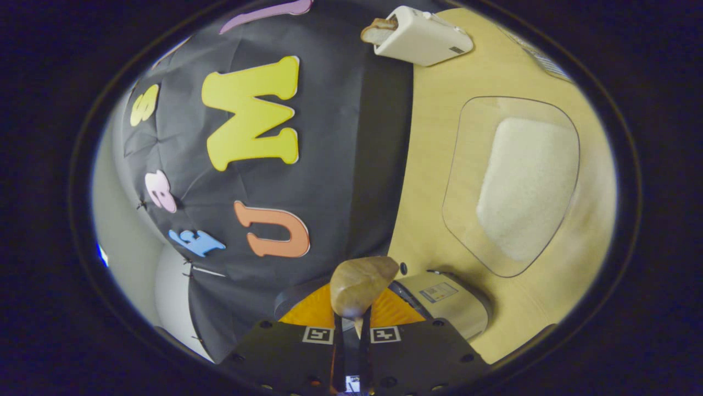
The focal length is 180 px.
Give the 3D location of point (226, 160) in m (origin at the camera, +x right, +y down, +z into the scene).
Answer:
(-0.389, -0.195, 0.452)

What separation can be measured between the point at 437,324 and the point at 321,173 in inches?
21.29

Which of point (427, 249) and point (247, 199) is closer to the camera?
point (427, 249)

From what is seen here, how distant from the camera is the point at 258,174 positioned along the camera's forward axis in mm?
518

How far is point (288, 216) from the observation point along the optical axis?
25.29 inches

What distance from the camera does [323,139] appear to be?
1.559 ft

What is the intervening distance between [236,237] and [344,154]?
1.997 feet

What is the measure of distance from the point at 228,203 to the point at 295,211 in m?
0.27

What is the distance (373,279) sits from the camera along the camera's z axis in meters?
0.09

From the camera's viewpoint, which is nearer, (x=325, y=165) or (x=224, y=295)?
(x=325, y=165)

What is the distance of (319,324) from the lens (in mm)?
75

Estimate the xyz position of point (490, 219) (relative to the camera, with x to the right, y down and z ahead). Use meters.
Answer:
(0.264, 0.010, 0.260)

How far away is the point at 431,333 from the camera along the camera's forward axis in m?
0.06

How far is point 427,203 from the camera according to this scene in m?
0.49

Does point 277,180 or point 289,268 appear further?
point 289,268

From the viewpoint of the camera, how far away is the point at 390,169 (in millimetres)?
578

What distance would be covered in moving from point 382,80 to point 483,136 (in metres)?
0.33
